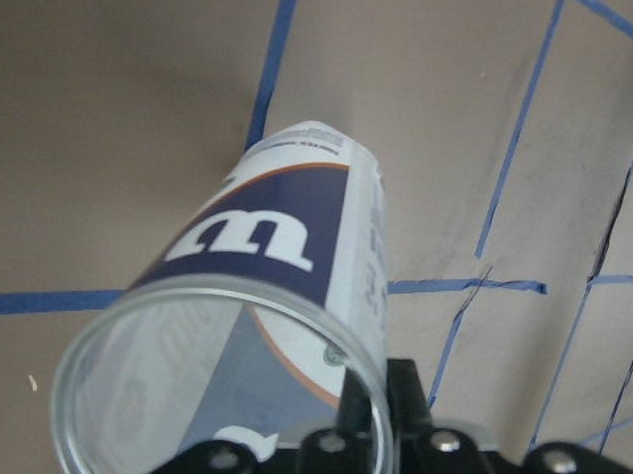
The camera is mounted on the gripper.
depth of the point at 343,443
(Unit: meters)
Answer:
0.114 m.
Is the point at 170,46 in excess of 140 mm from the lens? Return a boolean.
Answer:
true
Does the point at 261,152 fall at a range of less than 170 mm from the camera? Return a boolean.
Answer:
false
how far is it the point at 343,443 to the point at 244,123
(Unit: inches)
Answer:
9.0 in or so.
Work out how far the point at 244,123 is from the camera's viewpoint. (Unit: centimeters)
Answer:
The point at 244,123 sits about 31.7 cm away.
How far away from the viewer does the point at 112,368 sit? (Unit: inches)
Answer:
Roughly 7.2 in.
